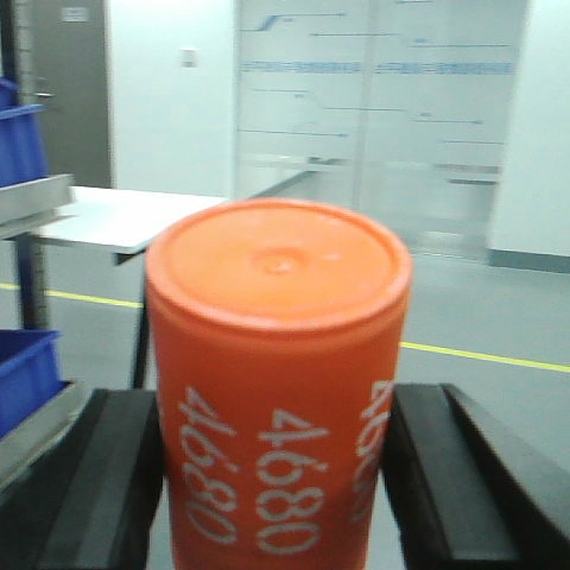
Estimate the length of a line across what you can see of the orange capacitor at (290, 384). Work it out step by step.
Real size ≈ 3.7 cm
Edge pixels: (157, 384), (393, 384)
Size in pixels = 393 − 157 = 236 px
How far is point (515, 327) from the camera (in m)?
2.988
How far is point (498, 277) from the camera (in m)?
3.726
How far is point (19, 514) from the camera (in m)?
0.079
